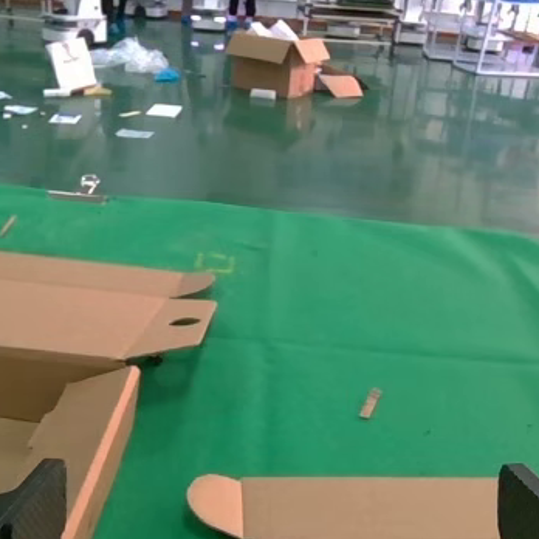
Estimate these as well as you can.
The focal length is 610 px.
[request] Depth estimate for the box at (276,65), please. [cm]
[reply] 397.9 cm.
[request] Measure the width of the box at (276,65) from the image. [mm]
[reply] 327 mm.
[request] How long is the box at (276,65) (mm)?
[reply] 553 mm.
